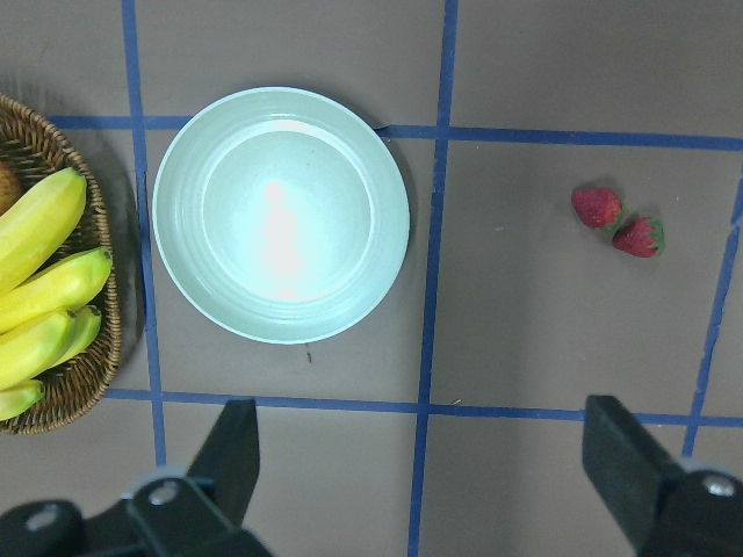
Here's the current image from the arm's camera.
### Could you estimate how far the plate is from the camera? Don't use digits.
forty-three centimetres

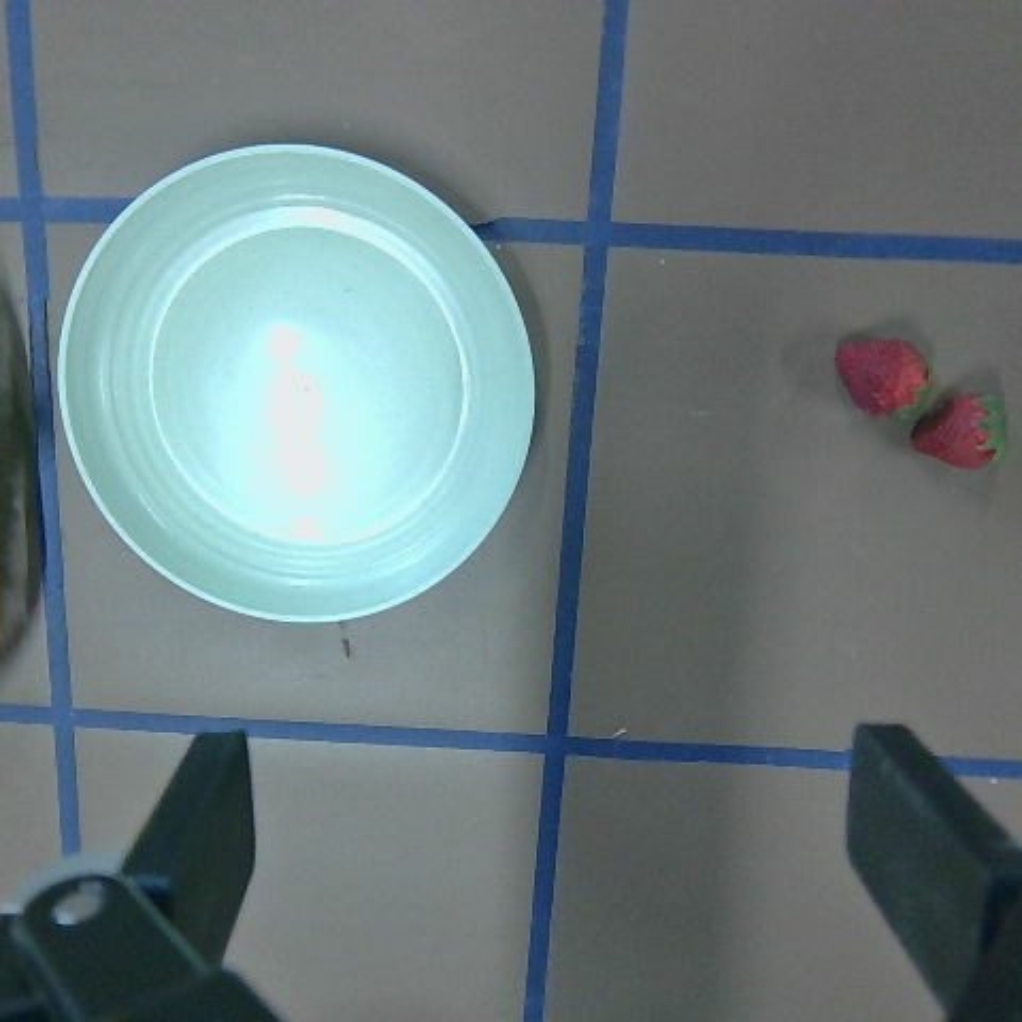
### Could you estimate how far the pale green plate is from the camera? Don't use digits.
forty-three centimetres

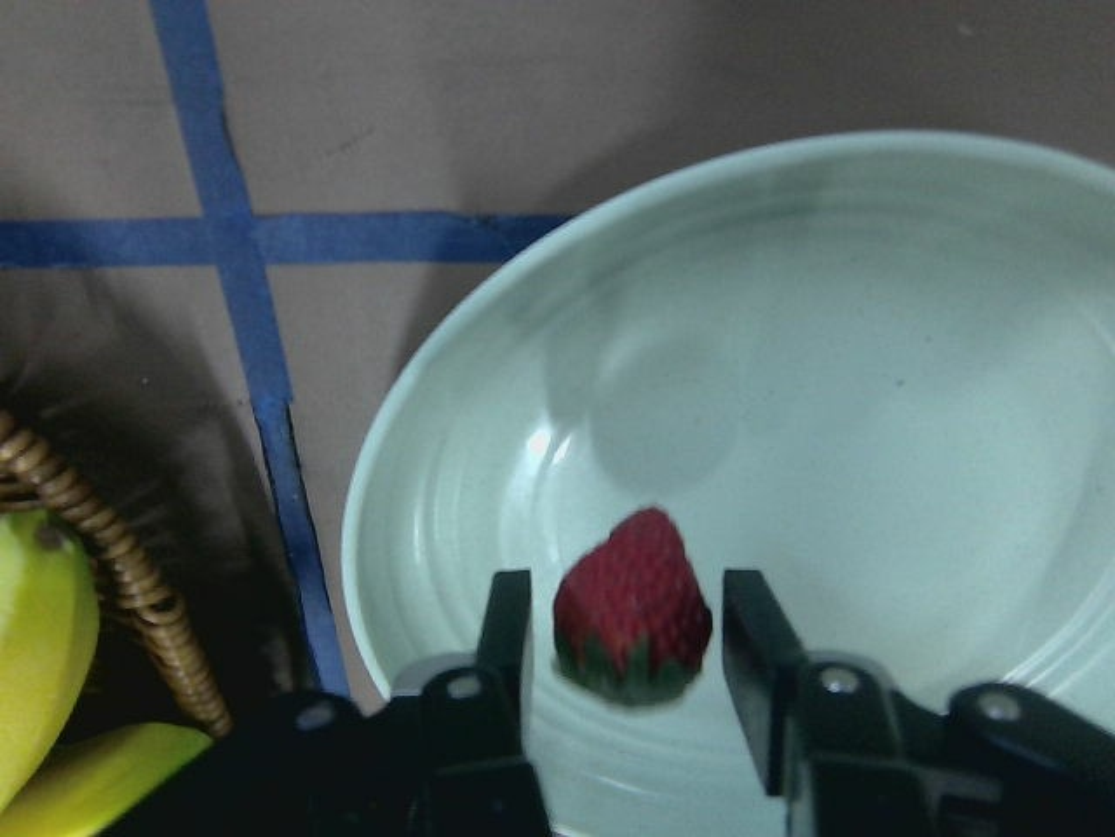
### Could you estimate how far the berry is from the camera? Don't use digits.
fourteen centimetres

